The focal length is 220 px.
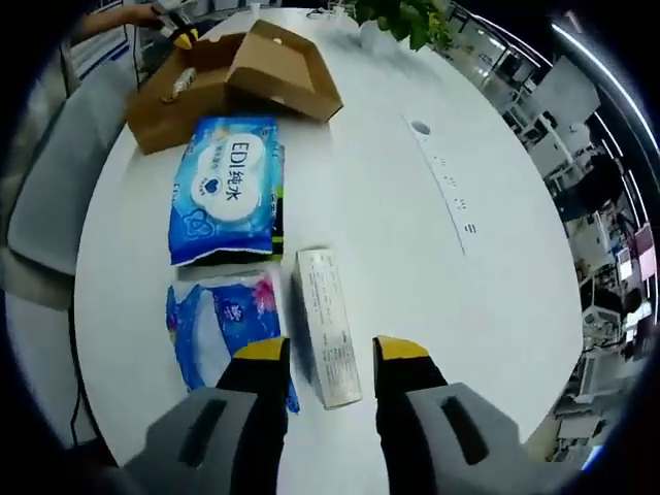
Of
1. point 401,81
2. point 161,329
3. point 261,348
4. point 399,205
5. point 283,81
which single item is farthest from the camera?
point 401,81

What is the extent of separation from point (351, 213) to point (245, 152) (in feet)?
0.451

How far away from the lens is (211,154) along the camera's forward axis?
19.7 centimetres

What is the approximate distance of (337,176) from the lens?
263mm

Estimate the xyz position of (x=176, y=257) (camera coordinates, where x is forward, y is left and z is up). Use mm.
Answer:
(157, 136, -12)

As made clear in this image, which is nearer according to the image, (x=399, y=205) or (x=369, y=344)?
(x=369, y=344)

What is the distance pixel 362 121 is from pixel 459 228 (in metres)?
0.229

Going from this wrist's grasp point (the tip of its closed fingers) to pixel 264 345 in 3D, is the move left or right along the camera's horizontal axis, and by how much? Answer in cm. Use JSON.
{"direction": "left", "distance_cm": 4.4}

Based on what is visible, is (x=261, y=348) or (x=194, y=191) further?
(x=194, y=191)

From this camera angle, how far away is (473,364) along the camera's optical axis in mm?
205

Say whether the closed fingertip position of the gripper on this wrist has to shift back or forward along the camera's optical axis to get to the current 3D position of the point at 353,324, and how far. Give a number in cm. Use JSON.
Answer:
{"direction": "forward", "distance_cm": 7.5}

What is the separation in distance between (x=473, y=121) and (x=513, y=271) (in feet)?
1.438

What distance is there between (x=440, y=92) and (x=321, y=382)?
2.361 ft

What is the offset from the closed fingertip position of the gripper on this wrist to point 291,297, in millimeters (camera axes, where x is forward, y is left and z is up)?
(74, 49, 4)

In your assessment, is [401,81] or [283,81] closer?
[283,81]

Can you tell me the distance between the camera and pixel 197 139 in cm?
20.3

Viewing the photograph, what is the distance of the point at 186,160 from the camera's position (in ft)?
0.639

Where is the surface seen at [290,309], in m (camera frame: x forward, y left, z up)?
(0.197, 0.038, -0.063)

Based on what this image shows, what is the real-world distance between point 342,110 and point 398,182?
0.163 m

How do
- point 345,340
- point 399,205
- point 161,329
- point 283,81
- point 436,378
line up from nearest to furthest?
point 436,378
point 345,340
point 161,329
point 283,81
point 399,205

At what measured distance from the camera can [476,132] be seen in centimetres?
41.4

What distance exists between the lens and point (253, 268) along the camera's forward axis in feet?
0.661

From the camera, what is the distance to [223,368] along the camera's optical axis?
0.378 ft

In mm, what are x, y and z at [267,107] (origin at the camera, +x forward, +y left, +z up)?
(286, 101, 216)

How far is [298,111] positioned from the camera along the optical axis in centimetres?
29.9

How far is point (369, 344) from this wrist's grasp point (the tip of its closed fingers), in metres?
0.087

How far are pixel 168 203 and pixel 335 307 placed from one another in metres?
0.231
